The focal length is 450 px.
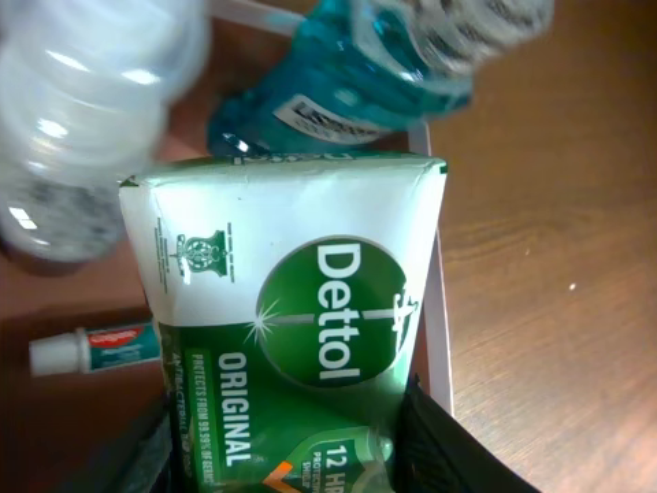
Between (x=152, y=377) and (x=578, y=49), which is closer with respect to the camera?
(x=152, y=377)

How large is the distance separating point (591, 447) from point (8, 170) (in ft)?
1.748

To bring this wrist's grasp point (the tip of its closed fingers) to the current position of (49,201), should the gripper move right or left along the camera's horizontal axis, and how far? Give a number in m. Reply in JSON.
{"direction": "left", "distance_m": 0.071}

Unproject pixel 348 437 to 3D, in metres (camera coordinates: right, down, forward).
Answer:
(0.003, 0.033, 0.078)

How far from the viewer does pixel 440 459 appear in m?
0.066

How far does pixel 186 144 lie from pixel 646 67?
66.6 cm

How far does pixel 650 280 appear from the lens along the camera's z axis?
1.868ft

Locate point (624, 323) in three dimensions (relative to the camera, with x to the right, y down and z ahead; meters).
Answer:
(0.330, 0.086, 0.520)

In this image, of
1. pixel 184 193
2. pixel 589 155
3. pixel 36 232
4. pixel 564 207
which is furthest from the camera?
pixel 589 155

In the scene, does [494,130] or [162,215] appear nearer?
[162,215]

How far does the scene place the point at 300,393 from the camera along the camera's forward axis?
0.244ft

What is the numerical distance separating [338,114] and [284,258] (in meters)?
0.135

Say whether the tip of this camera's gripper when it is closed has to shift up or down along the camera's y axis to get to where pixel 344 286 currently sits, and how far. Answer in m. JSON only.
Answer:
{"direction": "up", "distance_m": 0.028}

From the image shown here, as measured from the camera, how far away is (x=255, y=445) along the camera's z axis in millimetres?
75

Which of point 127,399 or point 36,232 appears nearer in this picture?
point 36,232

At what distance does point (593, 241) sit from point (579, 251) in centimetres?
3.0

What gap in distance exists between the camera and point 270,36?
0.198 m

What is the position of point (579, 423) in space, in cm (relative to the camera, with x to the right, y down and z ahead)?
(24.2, 17.2, 44.8)

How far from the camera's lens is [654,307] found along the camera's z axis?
56.6 centimetres

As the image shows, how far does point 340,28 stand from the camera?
158 mm

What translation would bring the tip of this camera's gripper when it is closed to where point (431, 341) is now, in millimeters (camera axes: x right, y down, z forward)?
(61, 15, 138)

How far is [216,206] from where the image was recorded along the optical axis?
0.064 m

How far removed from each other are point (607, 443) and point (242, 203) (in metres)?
0.544

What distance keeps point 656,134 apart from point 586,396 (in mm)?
388

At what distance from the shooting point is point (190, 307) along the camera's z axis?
6.7 cm

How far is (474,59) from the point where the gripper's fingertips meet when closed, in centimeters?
12.5

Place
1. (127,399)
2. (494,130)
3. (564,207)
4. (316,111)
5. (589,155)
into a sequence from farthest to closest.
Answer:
(589,155) → (564,207) → (494,130) → (127,399) → (316,111)
